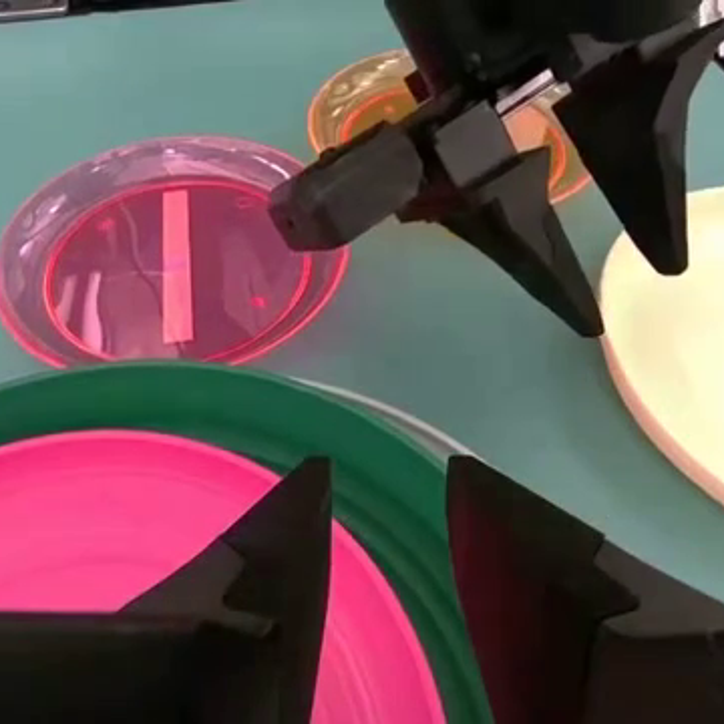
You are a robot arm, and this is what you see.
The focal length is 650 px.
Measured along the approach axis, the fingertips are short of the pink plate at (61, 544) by 0.063m.
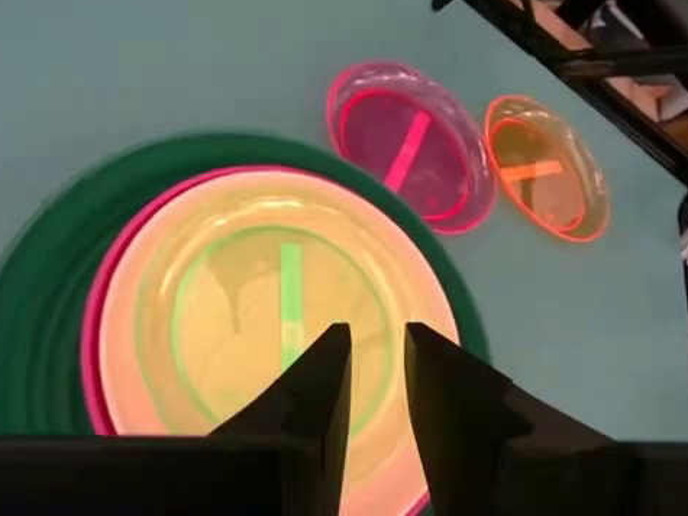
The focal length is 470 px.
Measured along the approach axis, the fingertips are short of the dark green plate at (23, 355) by 0.055m.
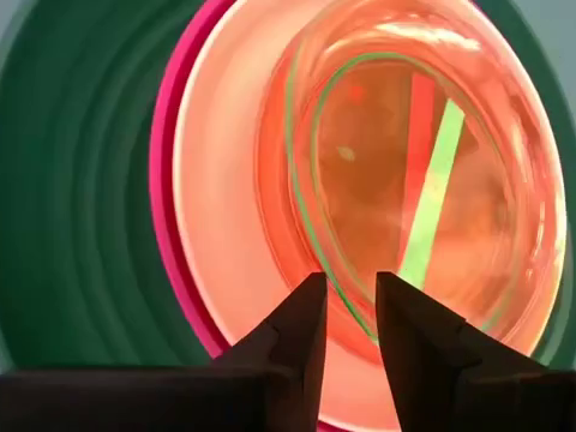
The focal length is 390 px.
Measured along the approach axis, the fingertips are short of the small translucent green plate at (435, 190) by 0.072m.
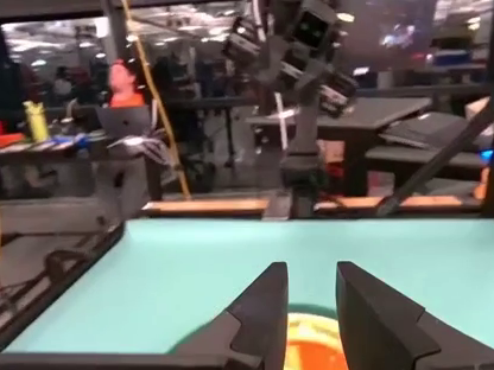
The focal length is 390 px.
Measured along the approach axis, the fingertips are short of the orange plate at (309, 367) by 0.209m.
